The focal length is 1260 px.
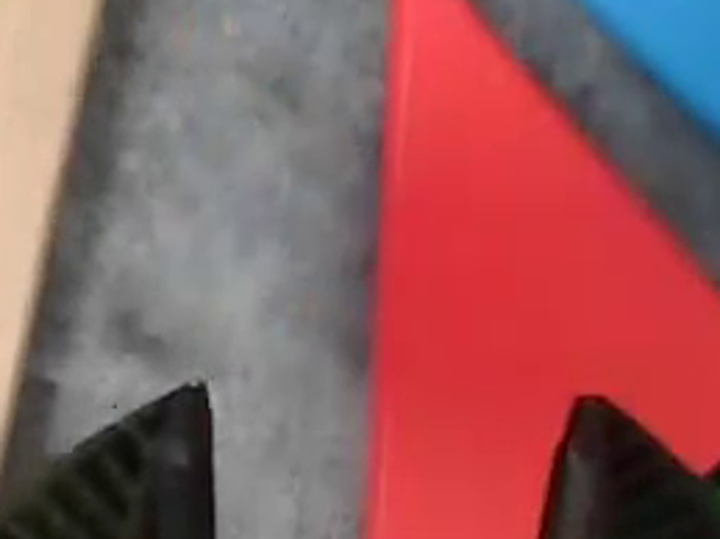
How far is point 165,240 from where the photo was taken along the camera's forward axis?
0.461ft

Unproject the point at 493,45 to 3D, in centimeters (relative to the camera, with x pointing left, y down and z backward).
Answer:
(-1.4, -2.3, -13.2)

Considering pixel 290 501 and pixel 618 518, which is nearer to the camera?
pixel 618 518

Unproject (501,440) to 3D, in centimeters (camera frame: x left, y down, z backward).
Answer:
(-1.6, 1.9, -14.5)

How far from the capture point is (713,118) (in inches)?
5.36

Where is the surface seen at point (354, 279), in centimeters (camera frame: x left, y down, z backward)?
(0.1, 0.1, -14.4)

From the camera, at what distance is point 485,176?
135 millimetres

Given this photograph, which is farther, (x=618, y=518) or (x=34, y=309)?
(x=34, y=309)

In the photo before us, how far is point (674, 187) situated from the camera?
5.70 inches

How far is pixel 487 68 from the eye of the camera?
0.132 meters

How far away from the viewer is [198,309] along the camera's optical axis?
14.3cm

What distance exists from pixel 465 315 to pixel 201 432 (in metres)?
0.039

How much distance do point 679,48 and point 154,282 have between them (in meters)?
0.062

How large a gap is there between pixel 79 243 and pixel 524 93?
5.1 cm

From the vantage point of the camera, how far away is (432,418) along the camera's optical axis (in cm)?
14.3

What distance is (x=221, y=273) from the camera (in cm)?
14.2

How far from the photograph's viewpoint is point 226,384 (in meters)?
0.146

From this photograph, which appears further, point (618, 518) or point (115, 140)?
point (115, 140)

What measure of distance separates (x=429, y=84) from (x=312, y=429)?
44 millimetres

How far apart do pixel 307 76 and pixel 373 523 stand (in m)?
0.052

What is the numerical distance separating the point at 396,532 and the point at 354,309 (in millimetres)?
26
